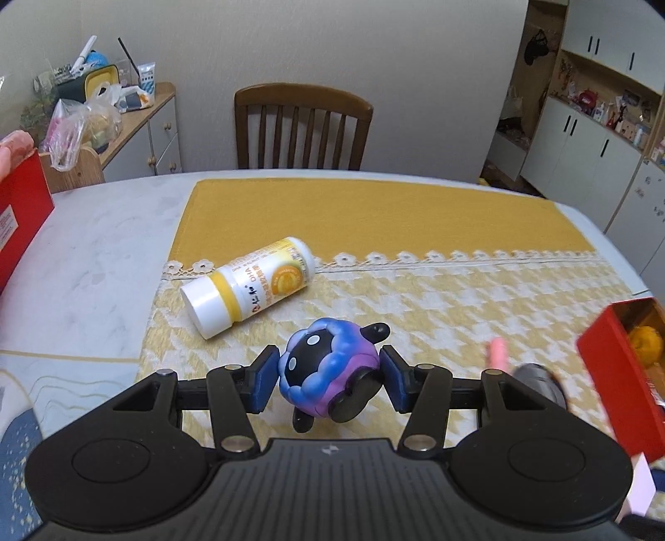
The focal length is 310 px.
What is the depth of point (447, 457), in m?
0.055
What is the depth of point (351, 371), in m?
0.122
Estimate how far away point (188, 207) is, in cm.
35.5
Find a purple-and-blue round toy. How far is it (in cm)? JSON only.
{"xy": [331, 374], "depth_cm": 12.1}
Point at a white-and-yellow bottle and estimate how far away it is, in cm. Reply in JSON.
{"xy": [259, 279], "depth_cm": 23.0}
